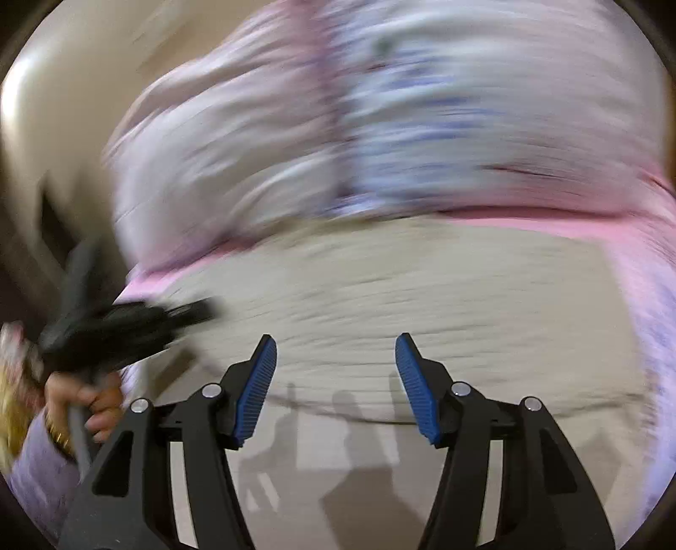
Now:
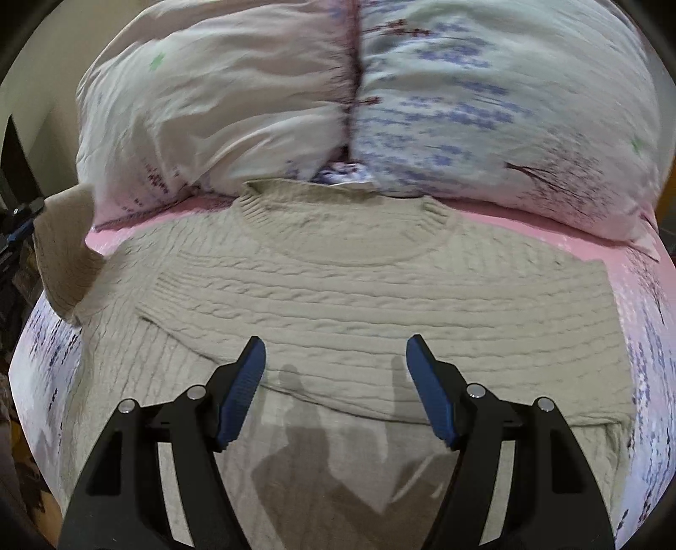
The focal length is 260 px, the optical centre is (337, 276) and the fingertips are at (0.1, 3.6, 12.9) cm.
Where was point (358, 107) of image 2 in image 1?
[351, 144]
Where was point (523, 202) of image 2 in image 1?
[517, 198]
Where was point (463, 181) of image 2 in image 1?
[457, 191]
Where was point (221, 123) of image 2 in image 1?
[239, 177]
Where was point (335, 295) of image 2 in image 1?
[345, 313]
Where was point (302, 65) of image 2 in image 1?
[298, 116]
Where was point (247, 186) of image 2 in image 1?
[268, 229]
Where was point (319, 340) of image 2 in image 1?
[333, 354]
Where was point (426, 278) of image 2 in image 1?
[425, 286]
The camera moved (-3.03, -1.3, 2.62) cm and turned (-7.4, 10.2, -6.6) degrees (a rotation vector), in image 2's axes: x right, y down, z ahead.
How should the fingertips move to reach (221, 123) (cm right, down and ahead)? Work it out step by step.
Same point in image 1: (239, 177)
Lens distortion: too large to triangulate
Depth: about 20.7 cm
Right of the camera: about -11.5 cm
Down from the camera: about -15.2 cm
From the fingertips = (right, down, depth) - fingertips = (-11.5, -15.2, 20.7) - (0.1, 3.6, 12.9) = (-11.6, -18.8, 7.8) cm
Between the fingers? no
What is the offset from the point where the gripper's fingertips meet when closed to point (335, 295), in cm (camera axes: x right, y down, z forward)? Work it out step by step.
Same point in image 1: (345, 313)
Lens distortion: small
Without the rotation = (345, 313) rotated by (7.4, -10.2, 6.6) degrees = (296, 277)
Shift in x = 296 - 335 = -39 px
Pixels from centre = 296 - 337 = -41 px
Depth = (focal length * move right - pixels from centre * move ahead) / shift = (260 * (-3.03) - (-41) * 2.62) / (-39) = (-787.8 - (-107.42)) / (-39) = -680.38 / (-39) = 17.4 cm
Right of the camera = (x - centre x) * depth / focal length = (335 - 337) * 17.4 / 260 = -0.1 cm
Down from the camera = (y - centre y) * depth / focal length = (295 - 276) * 17.4 / 260 = 1.3 cm
From the fingertips = (right, down, depth) - fingertips = (-0.1, 1.3, 17.4) - (0.1, 3.6, 12.9) = (-0.2, -2.3, 4.5) cm
Between the fingers? no
